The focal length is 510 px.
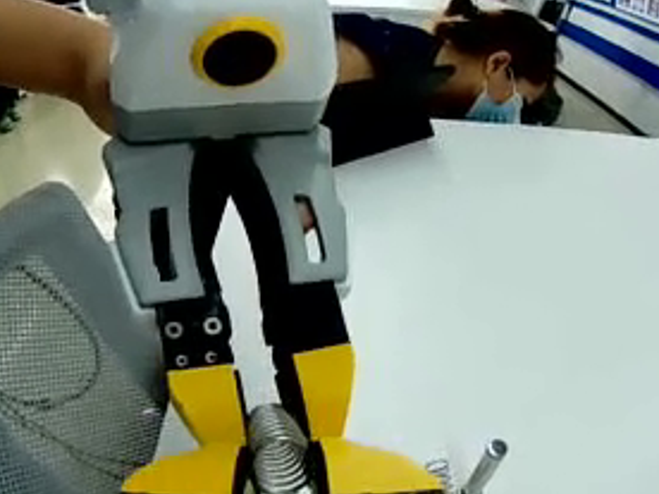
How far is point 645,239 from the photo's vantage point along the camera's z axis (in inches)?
20.99

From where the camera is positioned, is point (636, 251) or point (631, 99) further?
point (631, 99)

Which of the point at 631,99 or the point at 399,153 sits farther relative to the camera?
the point at 631,99

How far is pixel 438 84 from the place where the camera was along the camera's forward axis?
26.68 inches

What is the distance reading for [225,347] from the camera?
0.15 meters

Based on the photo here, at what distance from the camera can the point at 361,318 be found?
416 mm

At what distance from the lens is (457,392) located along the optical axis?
35.4 cm

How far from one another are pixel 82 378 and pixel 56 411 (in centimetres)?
3.2

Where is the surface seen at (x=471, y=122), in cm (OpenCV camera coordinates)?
(24.1, -20.4, 80.7)

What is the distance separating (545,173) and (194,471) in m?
0.68

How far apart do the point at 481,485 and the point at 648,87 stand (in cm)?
341.8

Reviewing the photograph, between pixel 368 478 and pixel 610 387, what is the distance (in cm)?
34.4

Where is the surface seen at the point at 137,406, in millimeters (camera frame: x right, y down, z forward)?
(-138, 120, 339)

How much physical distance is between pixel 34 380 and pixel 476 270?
0.39 meters

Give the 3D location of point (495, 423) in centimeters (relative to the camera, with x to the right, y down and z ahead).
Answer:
(11.9, 12.6, 33.0)

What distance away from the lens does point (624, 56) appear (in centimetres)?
296.5

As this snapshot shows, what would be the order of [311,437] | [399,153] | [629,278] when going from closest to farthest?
[311,437], [629,278], [399,153]

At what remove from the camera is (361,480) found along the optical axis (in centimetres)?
9.4

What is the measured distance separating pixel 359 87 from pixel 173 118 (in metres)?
0.48

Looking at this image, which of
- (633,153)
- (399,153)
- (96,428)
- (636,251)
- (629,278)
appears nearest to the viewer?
(96,428)

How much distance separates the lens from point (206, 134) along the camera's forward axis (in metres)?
0.17

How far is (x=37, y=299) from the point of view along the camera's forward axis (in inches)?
10.83

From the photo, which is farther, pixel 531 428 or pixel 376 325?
pixel 376 325
